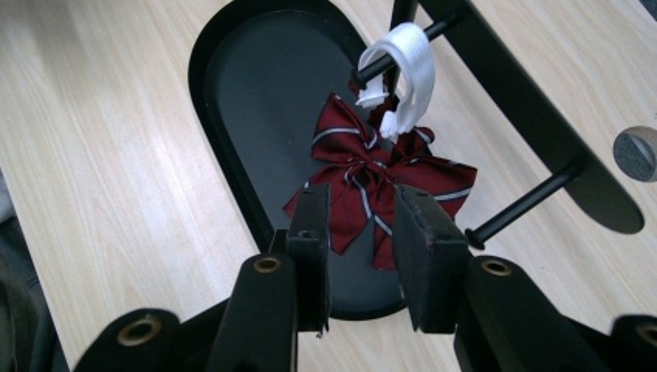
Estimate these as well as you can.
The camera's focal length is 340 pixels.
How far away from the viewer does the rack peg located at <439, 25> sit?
~11.8 centimetres
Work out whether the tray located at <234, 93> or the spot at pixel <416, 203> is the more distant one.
the tray located at <234, 93>
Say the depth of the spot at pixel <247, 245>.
~29.2 centimetres
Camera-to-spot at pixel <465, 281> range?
~7.0 centimetres
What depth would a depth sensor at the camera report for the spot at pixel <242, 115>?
~31.1 centimetres
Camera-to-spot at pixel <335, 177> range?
~28.4 centimetres
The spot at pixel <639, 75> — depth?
~29.7 centimetres
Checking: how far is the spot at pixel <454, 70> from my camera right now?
~30.7 centimetres
